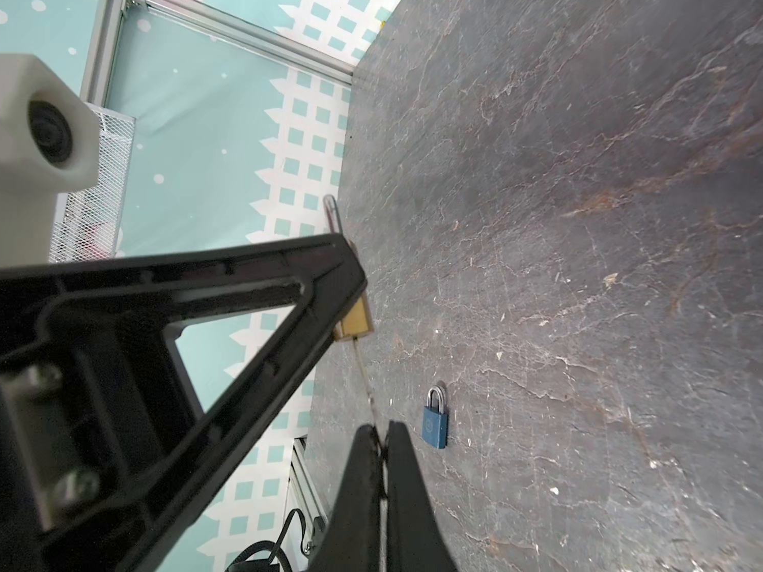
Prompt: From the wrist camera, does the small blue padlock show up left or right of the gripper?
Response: Should be right.

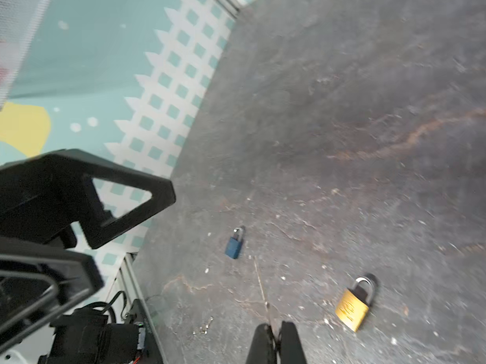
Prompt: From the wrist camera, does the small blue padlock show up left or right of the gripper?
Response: Should be left.

